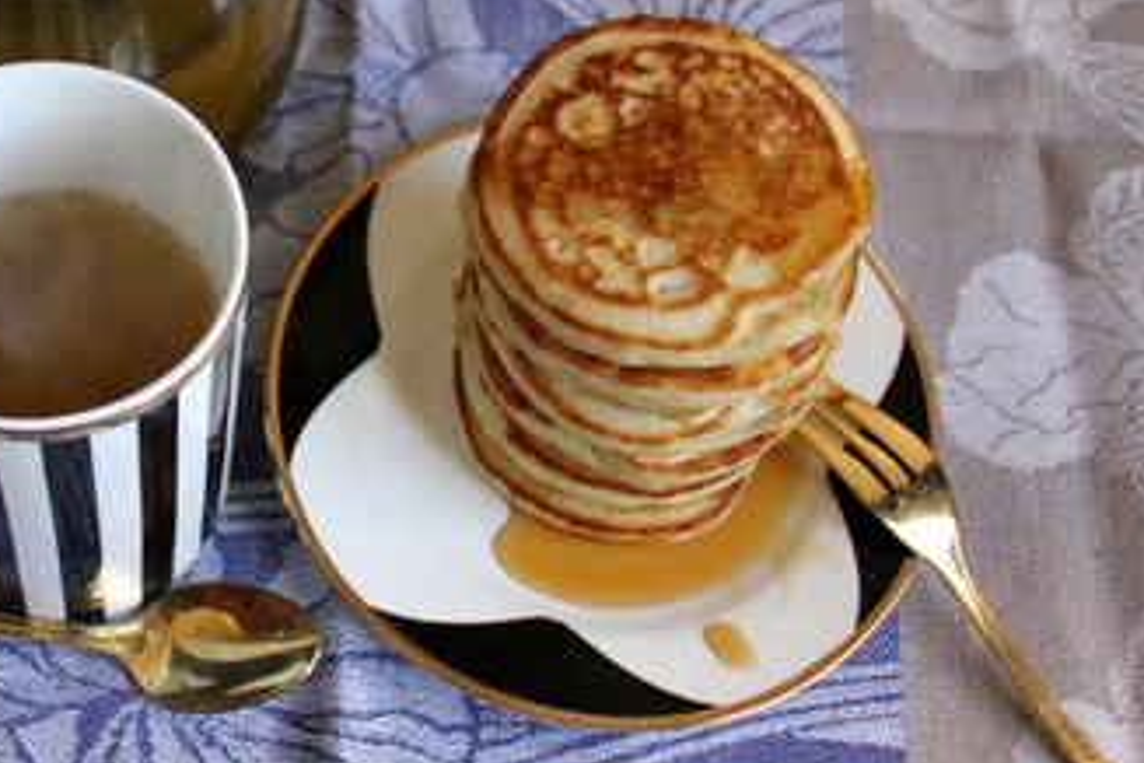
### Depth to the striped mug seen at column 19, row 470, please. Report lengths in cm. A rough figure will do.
Depth: 59 cm.

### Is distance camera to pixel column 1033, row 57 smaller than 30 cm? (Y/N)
N

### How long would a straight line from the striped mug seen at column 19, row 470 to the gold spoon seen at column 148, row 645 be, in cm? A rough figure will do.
Roughly 8 cm.

